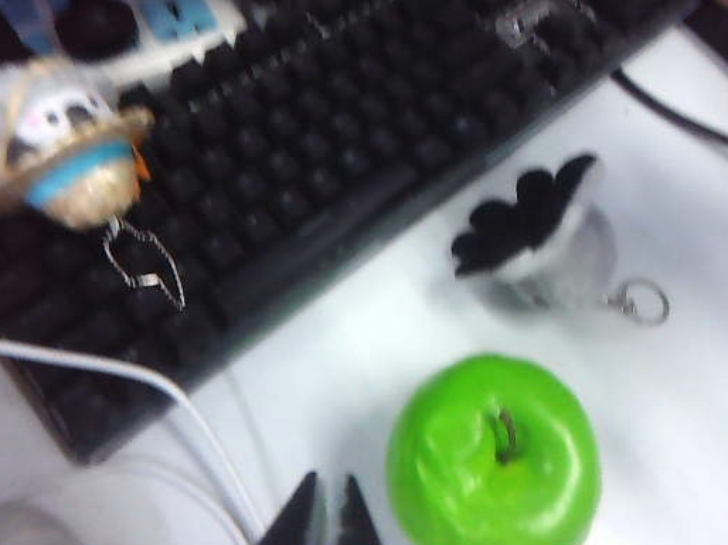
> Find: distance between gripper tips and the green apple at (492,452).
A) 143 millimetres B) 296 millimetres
A
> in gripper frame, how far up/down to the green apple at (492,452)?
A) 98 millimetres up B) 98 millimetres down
B
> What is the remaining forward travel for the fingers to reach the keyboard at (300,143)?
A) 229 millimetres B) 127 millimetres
A
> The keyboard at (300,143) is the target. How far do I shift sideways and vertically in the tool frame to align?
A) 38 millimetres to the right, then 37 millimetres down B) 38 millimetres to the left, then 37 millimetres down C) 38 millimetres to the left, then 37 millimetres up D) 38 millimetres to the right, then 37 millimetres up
B
